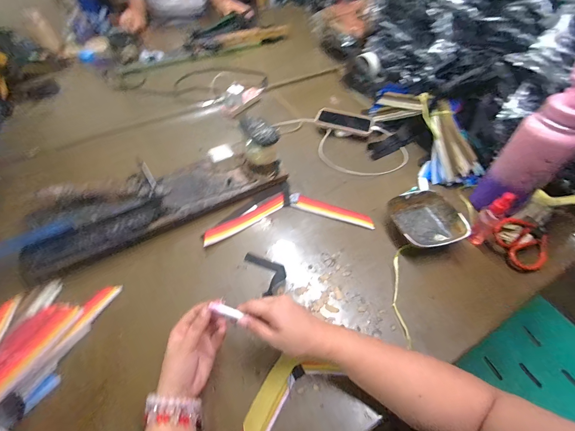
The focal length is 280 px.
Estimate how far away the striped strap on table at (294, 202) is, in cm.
57.3
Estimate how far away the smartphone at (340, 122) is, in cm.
75.4
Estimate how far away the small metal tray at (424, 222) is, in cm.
54.1
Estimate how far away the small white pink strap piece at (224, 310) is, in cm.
36.3
